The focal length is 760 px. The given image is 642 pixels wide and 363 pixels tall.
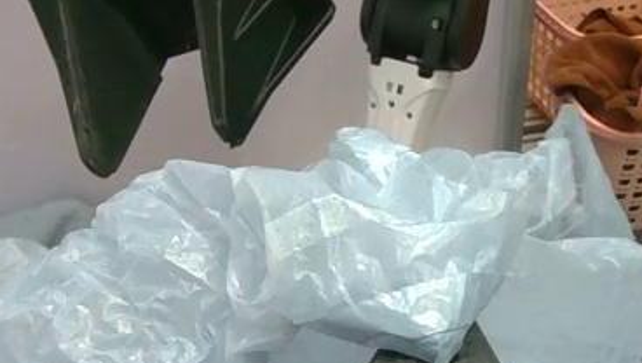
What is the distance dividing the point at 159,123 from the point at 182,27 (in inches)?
23.97

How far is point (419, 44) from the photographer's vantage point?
61.4 cm

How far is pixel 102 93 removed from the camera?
1.004ft

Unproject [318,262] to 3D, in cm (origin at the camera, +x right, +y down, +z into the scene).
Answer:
(0.0, 1.3, 12.1)

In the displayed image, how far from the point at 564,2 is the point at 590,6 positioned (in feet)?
0.16

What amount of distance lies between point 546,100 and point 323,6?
82.8cm

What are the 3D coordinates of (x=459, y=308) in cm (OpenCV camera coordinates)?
(2.1, 1.9, 11.3)

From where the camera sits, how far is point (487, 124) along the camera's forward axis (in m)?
0.99

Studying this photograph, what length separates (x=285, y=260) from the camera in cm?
12.3

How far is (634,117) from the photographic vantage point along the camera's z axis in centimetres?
77.9

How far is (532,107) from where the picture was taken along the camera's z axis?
1089mm

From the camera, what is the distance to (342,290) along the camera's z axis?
4.61 inches

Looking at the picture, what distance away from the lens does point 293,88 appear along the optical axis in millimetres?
933

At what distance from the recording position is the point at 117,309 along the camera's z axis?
0.15 meters

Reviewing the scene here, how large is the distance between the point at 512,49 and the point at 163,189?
0.82m

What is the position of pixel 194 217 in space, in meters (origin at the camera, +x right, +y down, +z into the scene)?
(-0.024, 0.007, 0.155)
